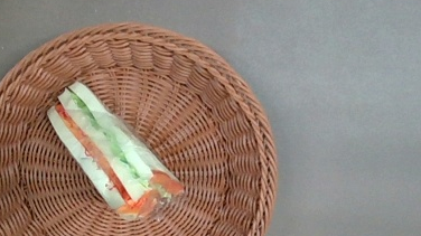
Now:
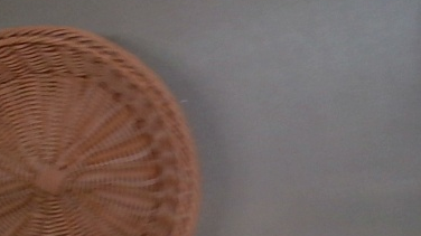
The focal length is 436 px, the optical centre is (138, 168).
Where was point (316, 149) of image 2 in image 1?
[369, 204]
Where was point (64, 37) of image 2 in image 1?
[188, 48]
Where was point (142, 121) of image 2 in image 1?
[226, 141]
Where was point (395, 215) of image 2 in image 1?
out of view
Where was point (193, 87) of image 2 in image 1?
[279, 120]
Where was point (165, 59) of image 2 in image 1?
[261, 87]
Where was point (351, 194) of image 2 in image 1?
out of view
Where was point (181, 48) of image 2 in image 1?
[280, 81]
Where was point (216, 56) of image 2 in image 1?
[309, 97]
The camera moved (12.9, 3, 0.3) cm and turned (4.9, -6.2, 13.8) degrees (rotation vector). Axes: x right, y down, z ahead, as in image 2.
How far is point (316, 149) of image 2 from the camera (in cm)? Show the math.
Match in image 1: (369, 204)
Lens distortion: small
Corrected for the turn = (369, 204) rotated by (-4.9, 6.2, -13.8) degrees = (441, 179)
Shift in x = 441 - 316 = 125 px
Pixels from centre = 441 - 138 = 303 px
Depth = (focal length * move right - pixels from centre * move ahead) / shift = (436 * 12.9 - 303 * 0.3) / 125 = (5624.4 - 90.9) / 125 = 5533.5 / 125 = 44.3 cm
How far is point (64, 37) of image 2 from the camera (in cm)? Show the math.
Match in image 1: (188, 48)
Lens distortion: small
Corrected for the turn = (188, 48) rotated by (-4.9, 6.2, -13.8) degrees = (209, 72)
Shift in x = 209 - 64 = 145 px
Pixels from centre = 209 - 138 = 71 px
Depth = (focal length * move right - pixels from centre * move ahead) / shift = (436 * 12.9 - 71 * 0.3) / 145 = (5624.4 - 21.3) / 145 = 5603.1 / 145 = 38.6 cm
